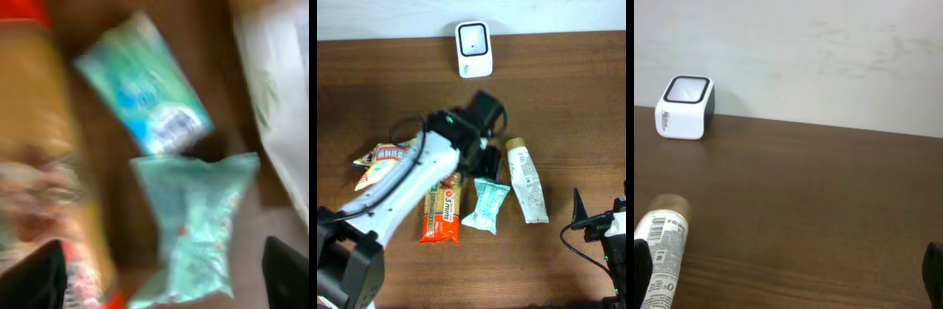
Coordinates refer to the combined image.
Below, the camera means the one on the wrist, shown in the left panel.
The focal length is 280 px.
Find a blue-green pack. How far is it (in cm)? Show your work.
Location: (143, 86)
Opposite edges: (112, 113), (180, 67)
Apparent size = √((180 - 112)² + (113 - 67)²) = 82 px
Physical size ≈ 5.0 cm
Distance from the camera = focal length × physical size / apparent size = 280 × 5.0 / 82 = 17.1 cm
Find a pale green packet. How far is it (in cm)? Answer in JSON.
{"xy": [189, 224], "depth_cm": 18.2}
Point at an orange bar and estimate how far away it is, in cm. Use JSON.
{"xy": [3, 147], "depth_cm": 15.8}
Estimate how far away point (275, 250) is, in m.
0.09
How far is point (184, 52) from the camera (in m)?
0.19
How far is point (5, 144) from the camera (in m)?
0.16
